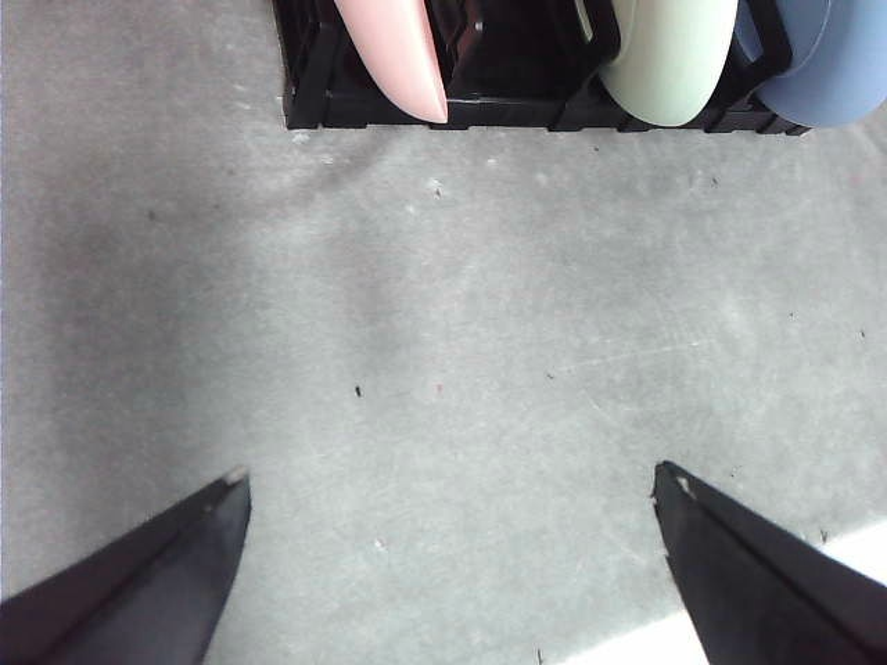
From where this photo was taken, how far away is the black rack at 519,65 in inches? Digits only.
15.4
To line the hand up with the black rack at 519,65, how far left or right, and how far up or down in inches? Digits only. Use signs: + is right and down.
[1.5, -3.5]
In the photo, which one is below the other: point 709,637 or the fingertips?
point 709,637
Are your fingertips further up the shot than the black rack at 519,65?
no
